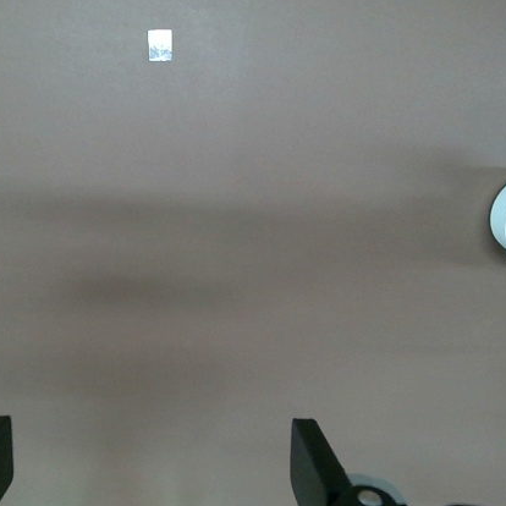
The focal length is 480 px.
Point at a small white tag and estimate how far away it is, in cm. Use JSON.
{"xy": [159, 45], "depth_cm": 49.8}
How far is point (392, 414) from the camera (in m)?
0.65
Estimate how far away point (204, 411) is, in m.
0.63
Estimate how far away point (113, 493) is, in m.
0.67
